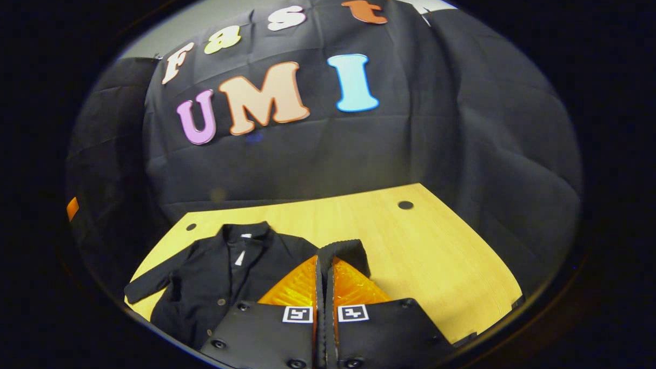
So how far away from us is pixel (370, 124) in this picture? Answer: 67.2cm.
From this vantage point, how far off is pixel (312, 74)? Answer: 60.1cm.
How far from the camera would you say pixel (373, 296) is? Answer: 7.7cm.
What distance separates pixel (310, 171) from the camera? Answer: 77.4cm.
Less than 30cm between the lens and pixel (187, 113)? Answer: No.
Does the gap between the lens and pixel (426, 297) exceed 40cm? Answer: No.
